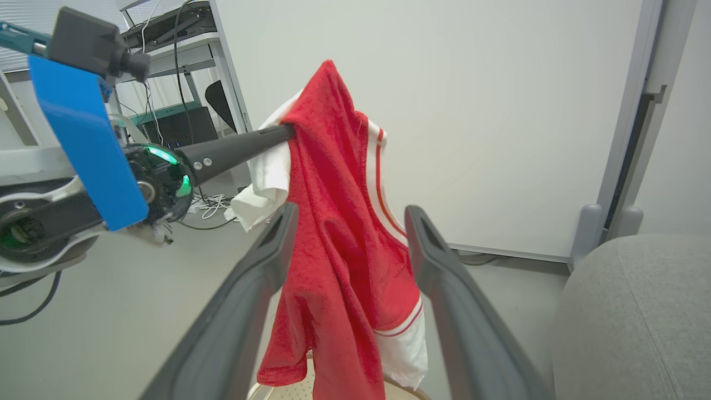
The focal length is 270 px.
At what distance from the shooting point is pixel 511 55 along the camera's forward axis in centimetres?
53.9

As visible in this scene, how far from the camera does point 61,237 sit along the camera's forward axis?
0.389ft

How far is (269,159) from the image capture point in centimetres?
18.5

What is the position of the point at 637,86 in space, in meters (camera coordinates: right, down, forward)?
(0.535, -0.210, 0.479)

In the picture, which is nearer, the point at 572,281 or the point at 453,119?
the point at 572,281

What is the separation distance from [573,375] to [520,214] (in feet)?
1.38

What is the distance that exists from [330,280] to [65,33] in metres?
0.20

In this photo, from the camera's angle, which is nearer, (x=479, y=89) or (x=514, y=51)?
(x=514, y=51)

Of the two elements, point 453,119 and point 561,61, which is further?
point 453,119

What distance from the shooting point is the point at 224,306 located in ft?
0.21

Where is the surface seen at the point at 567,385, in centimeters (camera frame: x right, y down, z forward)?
(28.8, 25.1, 34.6)

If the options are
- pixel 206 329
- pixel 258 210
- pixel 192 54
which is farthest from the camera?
pixel 192 54

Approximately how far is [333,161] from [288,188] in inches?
1.43

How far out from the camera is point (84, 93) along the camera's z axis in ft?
0.37

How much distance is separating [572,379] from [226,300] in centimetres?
46.2

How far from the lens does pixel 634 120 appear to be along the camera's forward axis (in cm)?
50.4

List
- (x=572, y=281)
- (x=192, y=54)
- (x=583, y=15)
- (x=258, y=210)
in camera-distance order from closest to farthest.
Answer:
1. (x=258, y=210)
2. (x=572, y=281)
3. (x=583, y=15)
4. (x=192, y=54)

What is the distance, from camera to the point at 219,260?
103.2 centimetres

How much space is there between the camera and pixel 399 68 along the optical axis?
2.090 feet

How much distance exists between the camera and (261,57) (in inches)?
30.22

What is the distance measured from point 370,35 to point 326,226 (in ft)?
1.92

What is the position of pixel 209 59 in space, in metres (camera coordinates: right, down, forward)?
(-0.539, -0.523, 1.006)

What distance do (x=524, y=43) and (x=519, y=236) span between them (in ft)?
1.52
